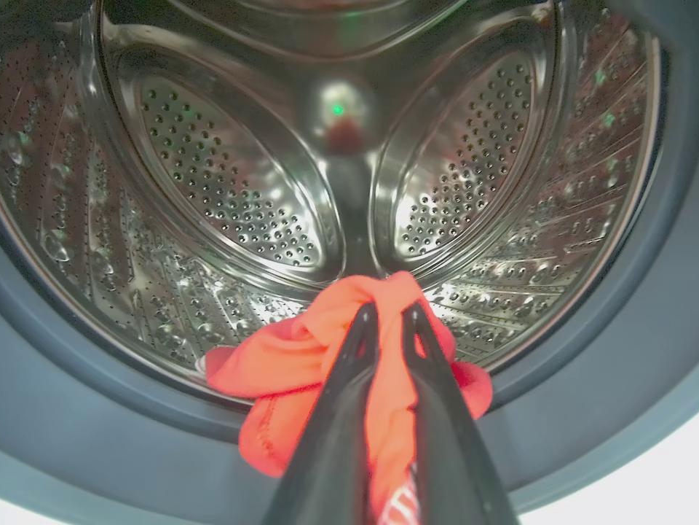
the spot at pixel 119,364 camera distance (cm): 22.9
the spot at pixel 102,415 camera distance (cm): 20.1
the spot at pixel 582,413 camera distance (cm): 14.2
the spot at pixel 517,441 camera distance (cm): 16.8
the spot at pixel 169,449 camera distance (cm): 21.0
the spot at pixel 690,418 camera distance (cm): 12.7
